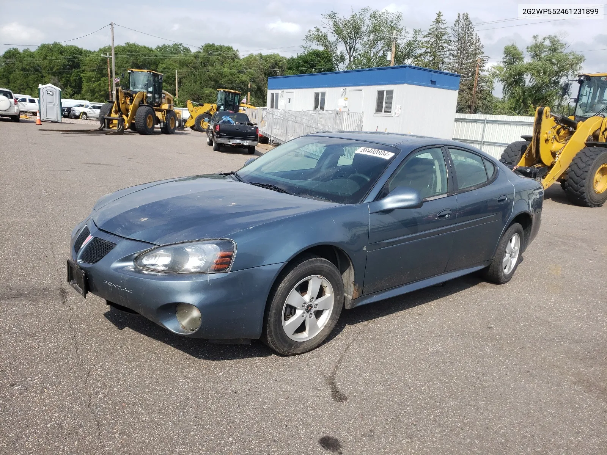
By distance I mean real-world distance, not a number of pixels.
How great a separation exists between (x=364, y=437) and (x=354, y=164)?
2.26 meters

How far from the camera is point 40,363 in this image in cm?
318

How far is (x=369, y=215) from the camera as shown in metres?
3.81

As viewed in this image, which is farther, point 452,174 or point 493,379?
point 452,174

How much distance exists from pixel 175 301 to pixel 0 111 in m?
34.5

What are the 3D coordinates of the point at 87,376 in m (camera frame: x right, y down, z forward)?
(-1.29, 0.89, 3.07)

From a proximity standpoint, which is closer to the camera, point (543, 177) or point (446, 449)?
point (446, 449)

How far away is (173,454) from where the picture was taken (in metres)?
2.48

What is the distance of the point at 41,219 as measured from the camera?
685 centimetres

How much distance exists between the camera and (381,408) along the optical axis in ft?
9.93

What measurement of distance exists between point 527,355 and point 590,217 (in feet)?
25.5

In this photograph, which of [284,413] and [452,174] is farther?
[452,174]

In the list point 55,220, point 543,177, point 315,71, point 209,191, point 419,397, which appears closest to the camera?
point 419,397

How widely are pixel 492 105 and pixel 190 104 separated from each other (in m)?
37.7

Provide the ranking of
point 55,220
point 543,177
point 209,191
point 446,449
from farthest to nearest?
point 543,177 → point 55,220 → point 209,191 → point 446,449

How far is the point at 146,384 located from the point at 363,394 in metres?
1.30

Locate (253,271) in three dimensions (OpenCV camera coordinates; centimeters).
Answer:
(-30, 27, 316)

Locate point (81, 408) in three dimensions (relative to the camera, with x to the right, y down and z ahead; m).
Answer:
(-1.19, 0.97, 2.77)

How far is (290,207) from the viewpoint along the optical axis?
363 centimetres

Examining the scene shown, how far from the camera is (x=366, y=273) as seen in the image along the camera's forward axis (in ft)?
12.7

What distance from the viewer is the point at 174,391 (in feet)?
9.86

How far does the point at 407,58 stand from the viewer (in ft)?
220

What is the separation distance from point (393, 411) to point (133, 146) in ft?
59.9
